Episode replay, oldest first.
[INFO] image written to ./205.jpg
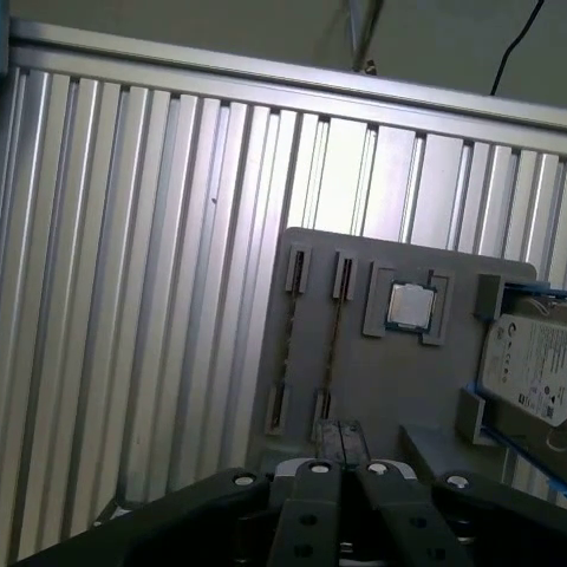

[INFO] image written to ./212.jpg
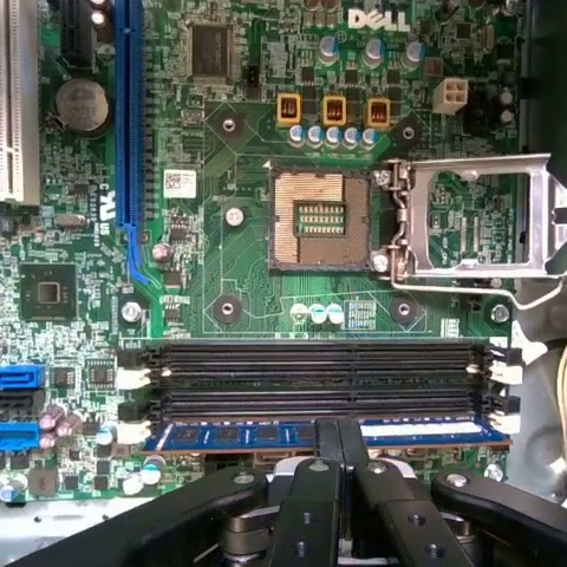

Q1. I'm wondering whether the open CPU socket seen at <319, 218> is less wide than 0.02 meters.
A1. nope

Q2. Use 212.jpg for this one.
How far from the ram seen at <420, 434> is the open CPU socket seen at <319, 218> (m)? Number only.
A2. 0.094

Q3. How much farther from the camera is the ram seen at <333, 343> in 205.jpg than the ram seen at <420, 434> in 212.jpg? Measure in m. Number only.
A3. 0.190

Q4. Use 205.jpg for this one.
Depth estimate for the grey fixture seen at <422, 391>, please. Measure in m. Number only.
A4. 0.375

